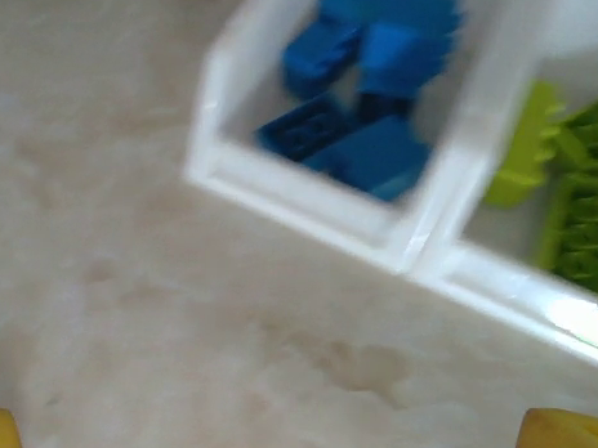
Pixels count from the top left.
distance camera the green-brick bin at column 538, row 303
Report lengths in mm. That's 228 millimeters.
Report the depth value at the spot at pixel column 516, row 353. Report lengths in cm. Looks like 25.7 centimeters.
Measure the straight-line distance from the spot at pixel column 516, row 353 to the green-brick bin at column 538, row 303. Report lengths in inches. I get 1.6 inches.
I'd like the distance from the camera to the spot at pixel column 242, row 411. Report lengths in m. 0.240 meters or so.
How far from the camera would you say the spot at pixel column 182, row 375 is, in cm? Roughly 24.5 centimeters.
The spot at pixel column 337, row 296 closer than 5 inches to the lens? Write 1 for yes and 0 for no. 0
